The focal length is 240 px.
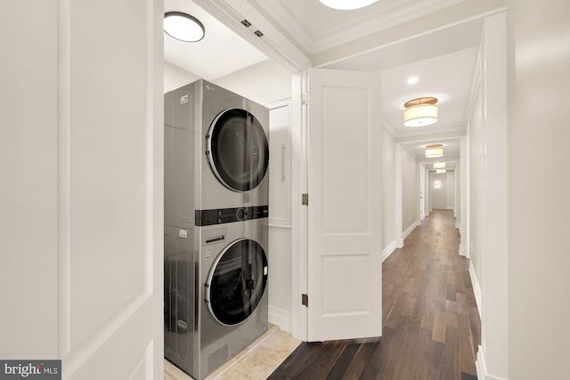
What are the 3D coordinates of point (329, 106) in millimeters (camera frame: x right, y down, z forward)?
(366, -681, 1978)

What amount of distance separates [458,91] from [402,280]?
2605 mm

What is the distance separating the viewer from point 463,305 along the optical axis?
2.68 m

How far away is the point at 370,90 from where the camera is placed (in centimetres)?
202

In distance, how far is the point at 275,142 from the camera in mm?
2291

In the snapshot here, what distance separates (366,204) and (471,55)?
1.77 metres

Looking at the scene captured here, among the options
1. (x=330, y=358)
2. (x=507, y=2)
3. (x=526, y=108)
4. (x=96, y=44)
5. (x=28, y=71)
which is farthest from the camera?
(x=330, y=358)

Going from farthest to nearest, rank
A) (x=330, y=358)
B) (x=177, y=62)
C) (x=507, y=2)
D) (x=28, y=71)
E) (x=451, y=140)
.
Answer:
(x=451, y=140)
(x=177, y=62)
(x=330, y=358)
(x=507, y=2)
(x=28, y=71)

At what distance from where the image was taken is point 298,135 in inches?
80.4

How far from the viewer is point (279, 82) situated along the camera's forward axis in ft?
7.57

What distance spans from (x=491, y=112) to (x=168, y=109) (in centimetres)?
210

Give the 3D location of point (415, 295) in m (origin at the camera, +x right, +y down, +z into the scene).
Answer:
(1.57, 1.27, 2.92)

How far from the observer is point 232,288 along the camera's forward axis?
1.84 meters

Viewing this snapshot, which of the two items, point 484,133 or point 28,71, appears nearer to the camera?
point 28,71

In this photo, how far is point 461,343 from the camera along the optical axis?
2.02m

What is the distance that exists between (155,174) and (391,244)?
4910mm

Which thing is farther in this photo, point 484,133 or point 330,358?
point 330,358

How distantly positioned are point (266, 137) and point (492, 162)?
1595mm

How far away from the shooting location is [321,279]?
1989mm

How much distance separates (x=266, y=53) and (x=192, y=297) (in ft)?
5.83

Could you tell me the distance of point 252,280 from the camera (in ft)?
6.64

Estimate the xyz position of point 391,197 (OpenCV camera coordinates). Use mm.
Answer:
(2126, 142, 4859)

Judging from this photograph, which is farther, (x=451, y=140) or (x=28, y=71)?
(x=451, y=140)
